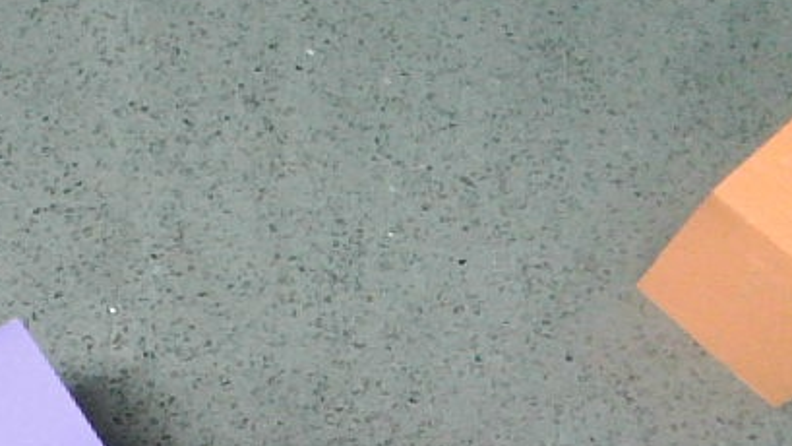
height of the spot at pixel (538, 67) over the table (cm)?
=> Around 0.0 cm.
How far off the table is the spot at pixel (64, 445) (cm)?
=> Around 5.8 cm.
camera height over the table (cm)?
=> Around 29.3 cm.
